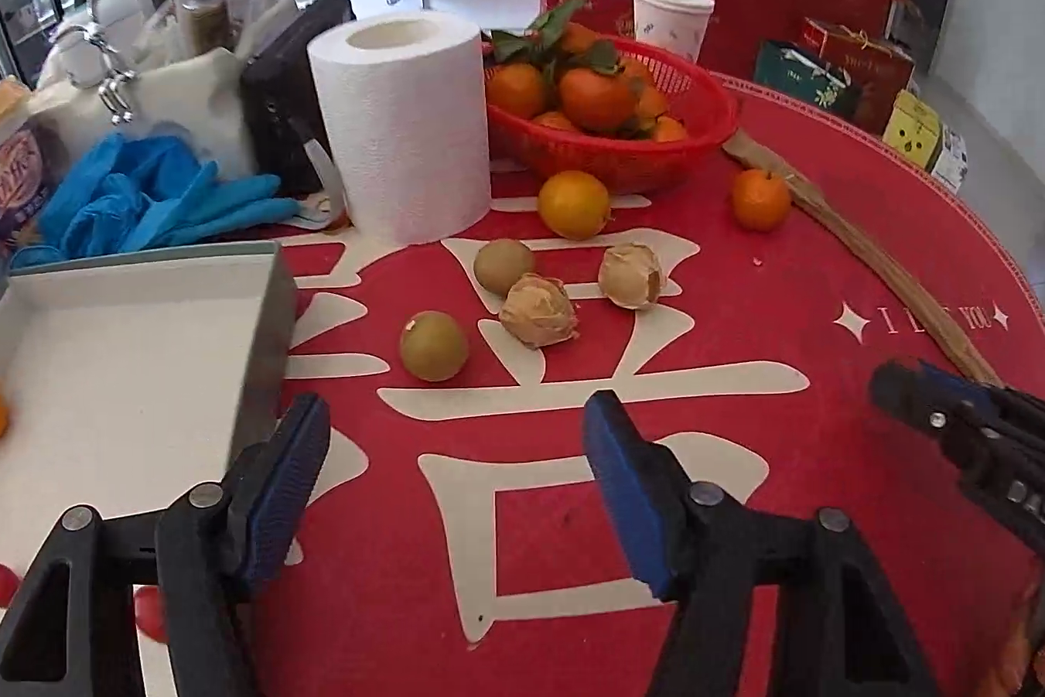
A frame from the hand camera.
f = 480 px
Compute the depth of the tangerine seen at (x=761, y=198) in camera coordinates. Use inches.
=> 9 inches
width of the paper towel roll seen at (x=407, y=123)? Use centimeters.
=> 7 centimeters
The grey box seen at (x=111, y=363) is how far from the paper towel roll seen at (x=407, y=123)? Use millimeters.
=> 190 millimeters
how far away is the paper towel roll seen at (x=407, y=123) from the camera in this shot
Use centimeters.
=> 19 centimeters
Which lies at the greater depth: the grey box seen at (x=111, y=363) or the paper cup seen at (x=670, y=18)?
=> the paper cup
